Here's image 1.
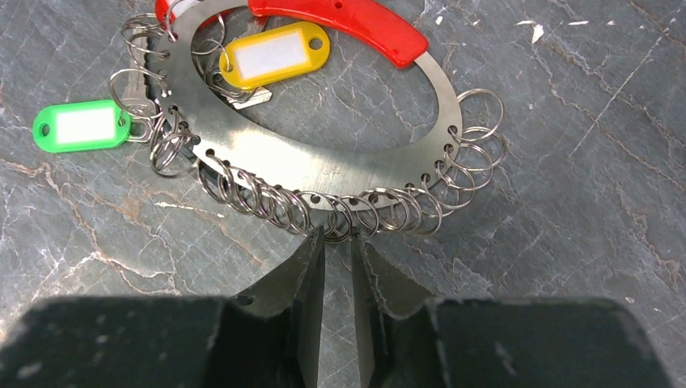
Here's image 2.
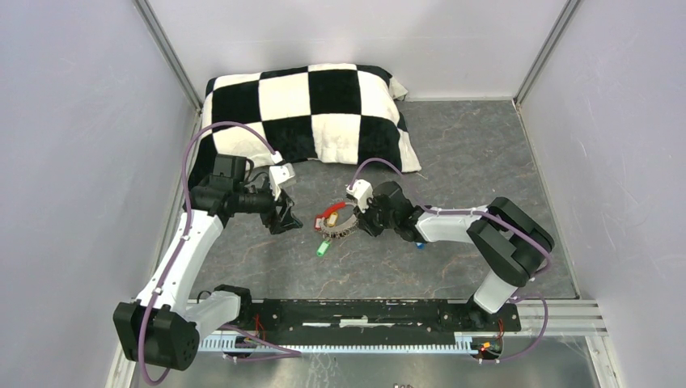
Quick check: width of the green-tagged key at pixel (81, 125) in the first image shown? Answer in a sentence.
It measures about 2.2 centimeters.
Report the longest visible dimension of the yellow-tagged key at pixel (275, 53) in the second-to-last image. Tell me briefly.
around 4.9 centimeters
